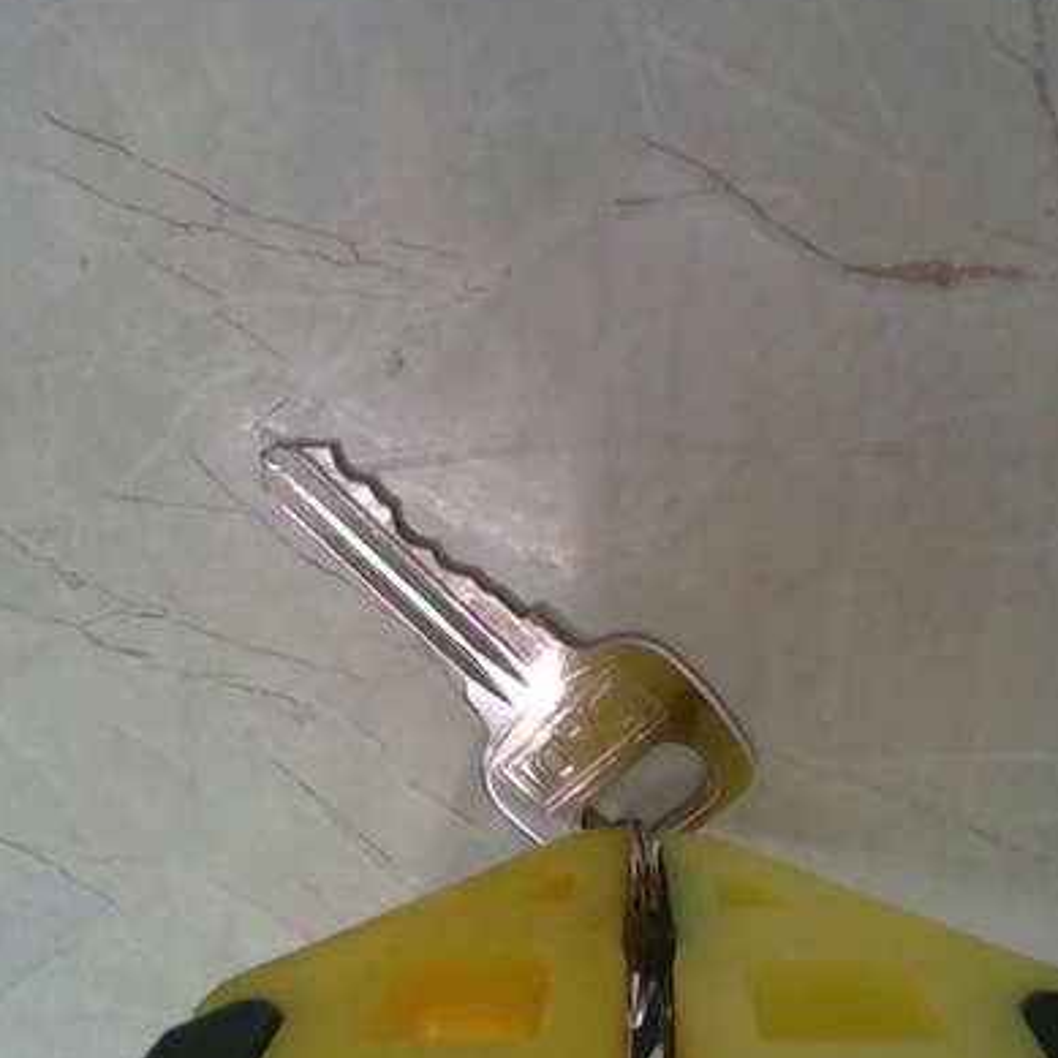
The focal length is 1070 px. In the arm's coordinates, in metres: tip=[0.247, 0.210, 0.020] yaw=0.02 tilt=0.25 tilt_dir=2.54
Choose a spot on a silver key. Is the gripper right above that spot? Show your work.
Silver key: pixel (572, 711)
Going straight down, the gripper lands at: (666, 819)
Gap right in the image: about -0.009 m
Gap up in the image: about 0.011 m
Image right, in the arm's axes = (cos(yaw), sin(yaw)) = (cos(0.02), sin(0.02)) = (1.000, 0.020)
Image up, in the arm's axes = (-sin(yaw), cos(yaw)) = (-0.020, 1.000)
Move = gap right * image right + gap up * image up = -0.009 * (1.000, 0.020) + 0.011 * (-0.020, 1.000) = (-0.009, 0.011) m
Goal = tip + move = (0.247, 0.210) + (-0.009, 0.011) = (0.238, 0.221) m
Length of the move = sqrt((-0.009)^2 + 0.011^2) = 0.014 m
Lined up (within 0.02 m)? 0.014 < 0.02, so yes
